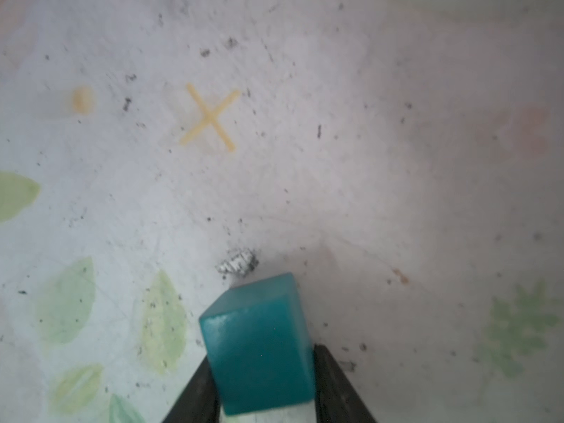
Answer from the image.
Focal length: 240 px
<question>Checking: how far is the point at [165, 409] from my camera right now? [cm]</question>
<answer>10.3</answer>
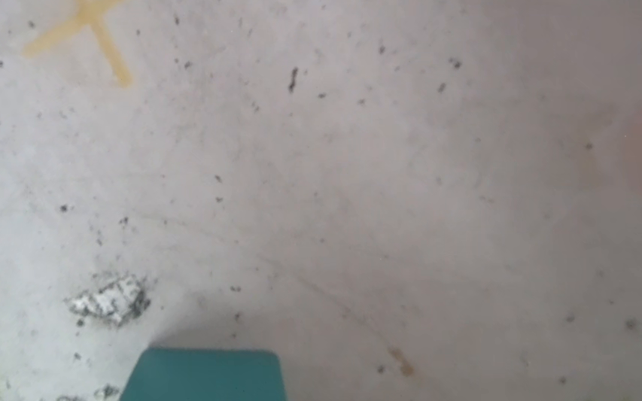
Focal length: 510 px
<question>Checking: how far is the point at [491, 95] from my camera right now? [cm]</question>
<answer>11.6</answer>
